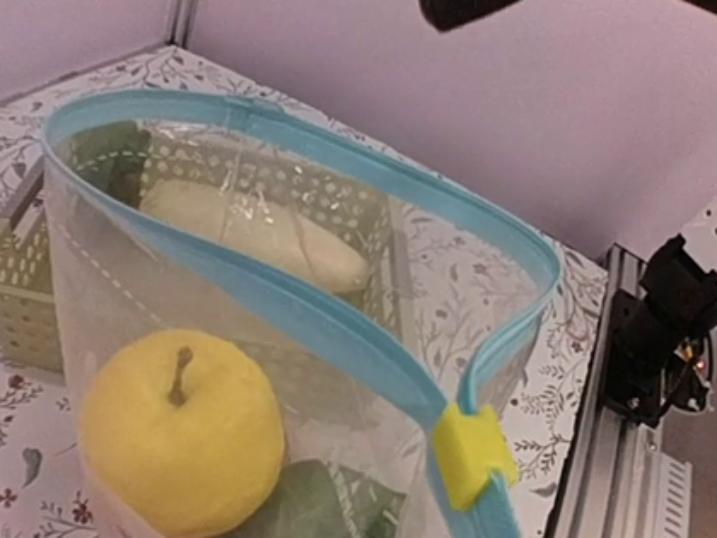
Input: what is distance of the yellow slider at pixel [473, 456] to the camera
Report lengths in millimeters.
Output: 81
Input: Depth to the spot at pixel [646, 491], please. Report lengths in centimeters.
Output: 43.4
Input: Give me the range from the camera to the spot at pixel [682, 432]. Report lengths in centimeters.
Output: 50.2
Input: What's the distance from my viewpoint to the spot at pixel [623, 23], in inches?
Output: 23.6
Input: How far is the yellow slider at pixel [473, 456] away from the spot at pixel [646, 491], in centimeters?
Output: 45.2
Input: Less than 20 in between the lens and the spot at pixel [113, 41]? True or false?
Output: False.
